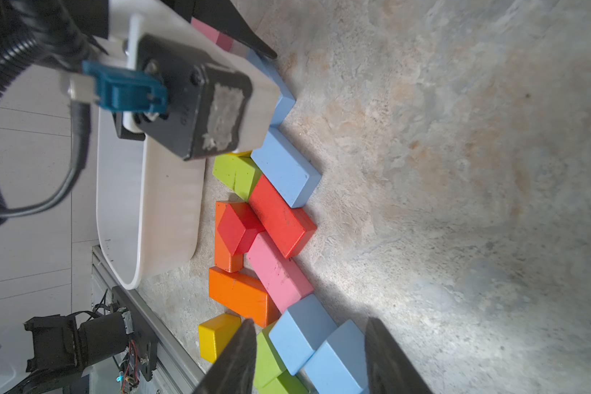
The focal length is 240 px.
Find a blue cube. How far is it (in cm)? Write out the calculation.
Pixel: (305, 325)
Edge pixels: (282, 316), (317, 348)
Size in the image = sqrt((317 - 282)**2 + (348 - 316)**2) = 47 px
Actual size ~ 3.0 cm
Distance from the camera = focal length * actual size / size in the image = 240 * 3.0 / 47 = 15.3 cm
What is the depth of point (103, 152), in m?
0.316
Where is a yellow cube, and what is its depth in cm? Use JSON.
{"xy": [216, 331], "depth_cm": 22.4}
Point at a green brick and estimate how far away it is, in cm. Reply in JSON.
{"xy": [235, 170], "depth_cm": 21.9}
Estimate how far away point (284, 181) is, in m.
0.183
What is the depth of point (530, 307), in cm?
10.9
